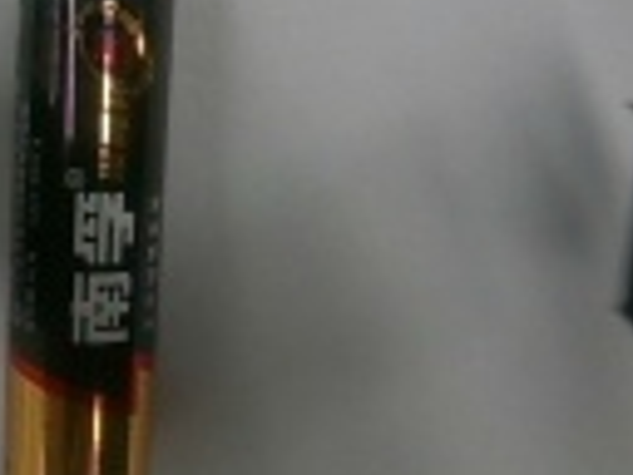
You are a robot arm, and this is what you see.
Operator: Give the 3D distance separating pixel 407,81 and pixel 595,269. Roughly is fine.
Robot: approximately 29 millimetres
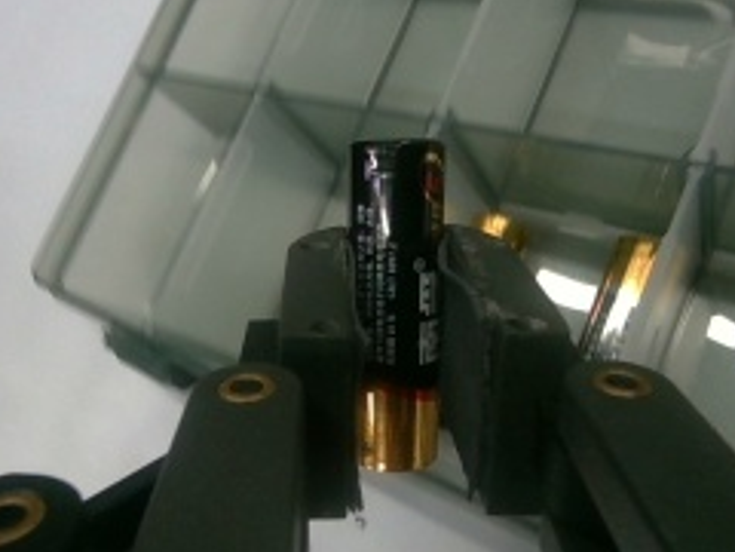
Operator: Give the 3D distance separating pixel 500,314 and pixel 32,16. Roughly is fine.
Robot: approximately 305 millimetres
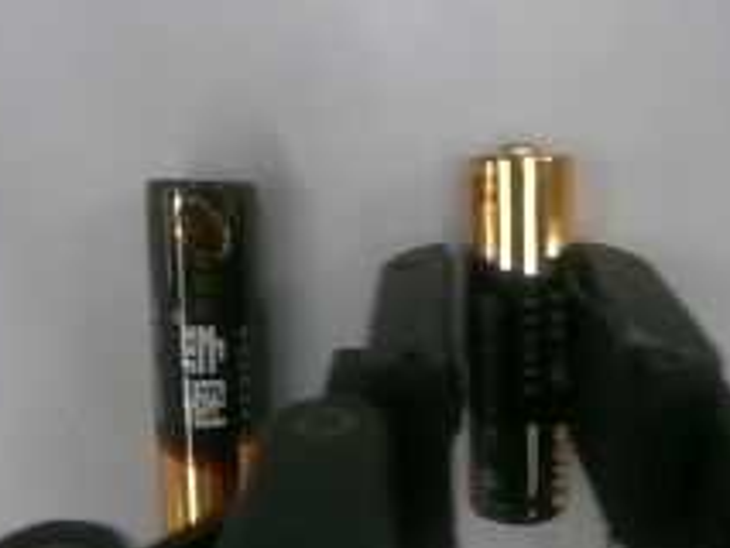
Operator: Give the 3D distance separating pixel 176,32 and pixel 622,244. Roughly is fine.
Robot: approximately 69 millimetres
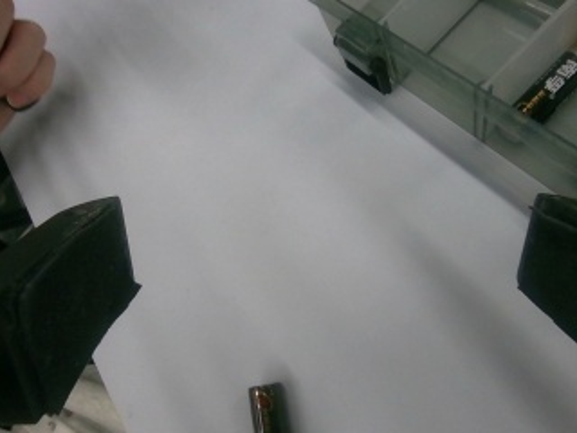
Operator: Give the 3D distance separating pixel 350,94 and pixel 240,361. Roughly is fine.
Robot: approximately 138 millimetres
